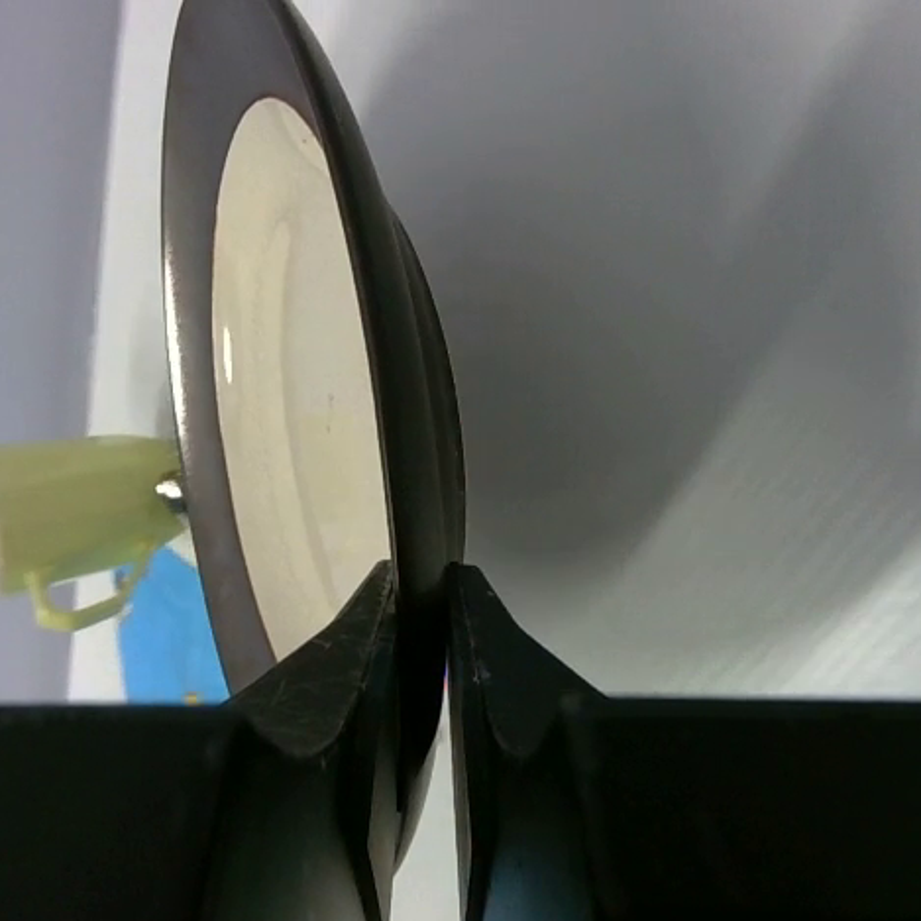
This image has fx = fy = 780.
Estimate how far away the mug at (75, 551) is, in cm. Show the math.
Actual size ≈ 10.2 cm
Edge pixels: (65, 441), (82, 627)
Apparent size = √((82 - 65)² + (627 - 441)²) = 187 px
Distance = focal length × actual size / apparent size = 780 × 10.2 / 187 = 42.5 cm
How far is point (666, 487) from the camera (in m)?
0.205
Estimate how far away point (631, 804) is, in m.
0.032
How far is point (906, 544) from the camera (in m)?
0.162
